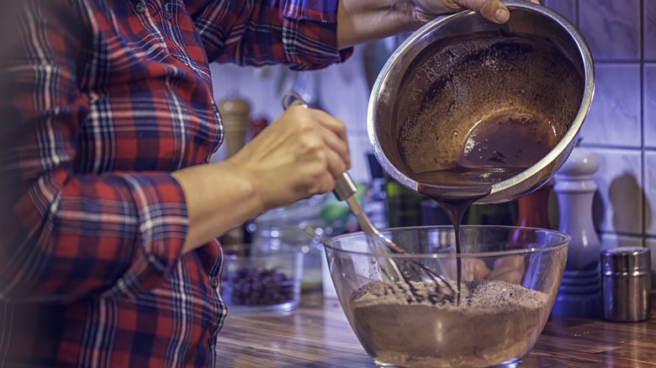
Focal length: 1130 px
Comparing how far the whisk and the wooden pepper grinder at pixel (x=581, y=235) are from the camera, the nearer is the whisk.
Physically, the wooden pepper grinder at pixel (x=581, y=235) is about 0.7 feet in length.
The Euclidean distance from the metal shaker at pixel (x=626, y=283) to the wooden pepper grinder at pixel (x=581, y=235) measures 0.3 feet.
